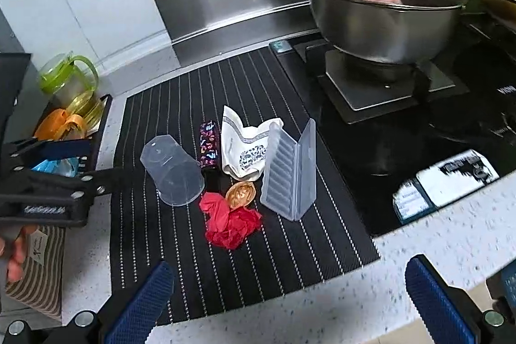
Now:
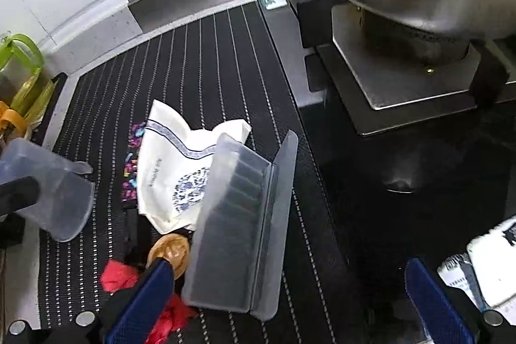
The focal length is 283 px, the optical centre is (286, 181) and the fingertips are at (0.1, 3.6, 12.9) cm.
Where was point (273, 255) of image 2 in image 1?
[306, 187]
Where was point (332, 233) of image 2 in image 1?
[339, 175]
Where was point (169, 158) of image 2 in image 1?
[236, 140]
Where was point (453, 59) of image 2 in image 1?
[402, 77]
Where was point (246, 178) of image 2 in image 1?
[285, 150]
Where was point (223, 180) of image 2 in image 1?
[274, 149]
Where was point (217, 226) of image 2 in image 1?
[274, 174]
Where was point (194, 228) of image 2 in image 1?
[258, 176]
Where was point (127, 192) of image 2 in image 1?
[205, 161]
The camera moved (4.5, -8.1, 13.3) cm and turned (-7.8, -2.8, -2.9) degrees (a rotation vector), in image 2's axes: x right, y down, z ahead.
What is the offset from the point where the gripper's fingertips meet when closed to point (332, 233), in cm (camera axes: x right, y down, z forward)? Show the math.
In image 1: (339, 175)
Lens distortion: small
Without the rotation = (339, 175) rotated by (7.8, 2.8, 2.9) degrees = (355, 139)
Shift in y = 139 − 233 = -94 px
Pixels from centre = 139 − 181 = -42 px
Depth = (focal length × move down − pixels from centre × move ahead) ÷ shift = (283 × (-8.1) − (-42) × 13.3) ÷ (-94) = (-2292.3 − (-558.6)) ÷ (-94) = -1733.7 ÷ (-94) = 18.4 cm
Right of the camera = (x − centre x) × depth ÷ focal length = (332 − 286) × 18.4 ÷ 283 = 3.0 cm
Down from the camera = (y − centre y) × depth ÷ focal length = (233 − 181) × 18.4 ÷ 283 = 3.4 cm
From the fingertips = (right, down, depth) − fingertips = (3.0, 3.4, 18.4) − (0.1, 3.6, 12.9) = (2.9, -0.2, 5.5) cm
Between the fingers? no
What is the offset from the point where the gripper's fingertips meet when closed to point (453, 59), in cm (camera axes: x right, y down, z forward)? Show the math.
In image 1: (402, 77)
Lens distortion: too large to triangulate
Estimated depth ≈ 21.1 cm
Right of the camera ≈ 15.5 cm
Down from the camera ≈ -11.3 cm
From the fingertips = (right, down, depth) − fingertips = (15.5, -11.3, 21.1) − (0.1, 3.6, 12.9) = (15.4, -14.9, 8.2) cm
Between the fingers? no
